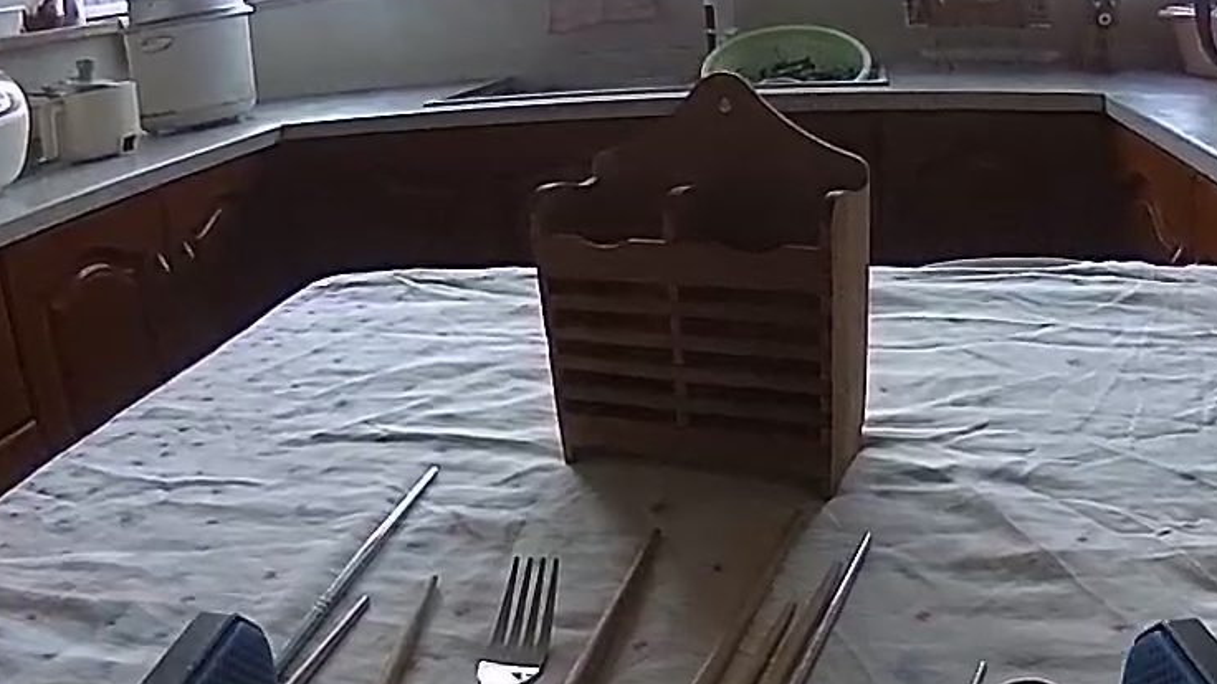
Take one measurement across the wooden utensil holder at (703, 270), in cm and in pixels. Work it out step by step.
Actual span: about 18.9 cm
Edge pixels: (695, 464), (703, 77)
Span in pixels = sqrt((703 - 695)^2 + (464 - 77)^2) = 387 px
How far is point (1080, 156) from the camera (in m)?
1.493
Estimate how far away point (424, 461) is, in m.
0.508
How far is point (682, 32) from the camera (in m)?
2.075
